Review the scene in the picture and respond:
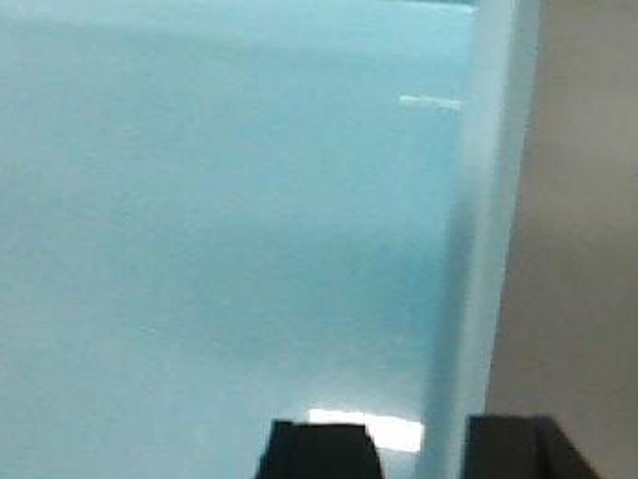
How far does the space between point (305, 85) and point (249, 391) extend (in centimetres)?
7.1

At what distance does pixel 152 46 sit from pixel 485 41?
0.128 meters

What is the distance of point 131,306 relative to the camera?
0.694ft

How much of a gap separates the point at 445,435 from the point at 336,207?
106 millimetres

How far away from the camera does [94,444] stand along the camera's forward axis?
210mm

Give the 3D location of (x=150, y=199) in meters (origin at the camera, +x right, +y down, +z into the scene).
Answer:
(-0.039, -0.009, 0.216)

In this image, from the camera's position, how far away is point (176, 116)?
21.6 cm

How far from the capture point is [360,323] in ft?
0.678

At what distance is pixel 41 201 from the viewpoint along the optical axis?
0.220m

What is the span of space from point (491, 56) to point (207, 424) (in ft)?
0.407

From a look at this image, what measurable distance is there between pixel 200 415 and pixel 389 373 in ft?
0.142

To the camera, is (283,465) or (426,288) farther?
(426,288)

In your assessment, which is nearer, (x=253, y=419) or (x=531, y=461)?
(x=531, y=461)

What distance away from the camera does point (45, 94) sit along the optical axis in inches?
8.77

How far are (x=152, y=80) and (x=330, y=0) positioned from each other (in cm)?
4.6

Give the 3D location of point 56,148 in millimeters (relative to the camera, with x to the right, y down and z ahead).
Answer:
(-61, -21, 221)

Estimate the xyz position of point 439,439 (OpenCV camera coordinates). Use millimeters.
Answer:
(14, 23, 104)

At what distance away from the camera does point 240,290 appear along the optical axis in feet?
0.679

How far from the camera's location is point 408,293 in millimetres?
206

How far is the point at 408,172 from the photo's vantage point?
20.9cm

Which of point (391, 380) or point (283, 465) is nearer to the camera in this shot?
point (283, 465)
